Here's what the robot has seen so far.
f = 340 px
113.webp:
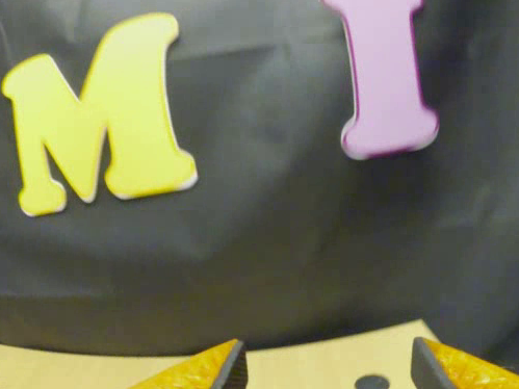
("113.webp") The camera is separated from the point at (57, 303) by 55 centimeters.
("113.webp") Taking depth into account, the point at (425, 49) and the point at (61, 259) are 73 centimeters apart.
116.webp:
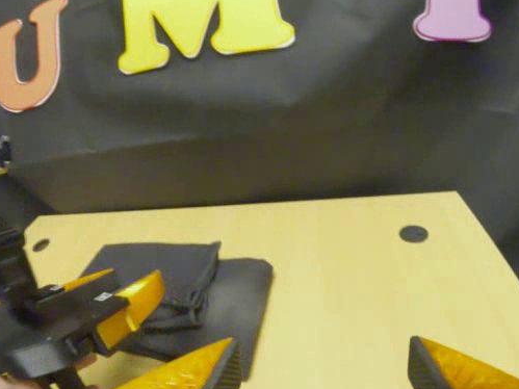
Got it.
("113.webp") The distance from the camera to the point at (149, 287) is 53 centimeters.
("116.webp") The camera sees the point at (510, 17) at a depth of 35 centimeters.
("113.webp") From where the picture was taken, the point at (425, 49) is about 43 centimeters away.
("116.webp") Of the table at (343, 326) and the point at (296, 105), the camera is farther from the point at (296, 105).
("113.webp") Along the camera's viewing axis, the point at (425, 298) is 53 centimeters out.
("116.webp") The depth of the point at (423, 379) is 10 centimeters.
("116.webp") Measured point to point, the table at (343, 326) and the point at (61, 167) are 61 centimeters apart.
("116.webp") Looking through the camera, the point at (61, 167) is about 60 centimeters away.
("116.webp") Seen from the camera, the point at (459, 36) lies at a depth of 39 centimeters.
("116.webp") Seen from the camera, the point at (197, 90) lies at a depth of 51 centimeters.
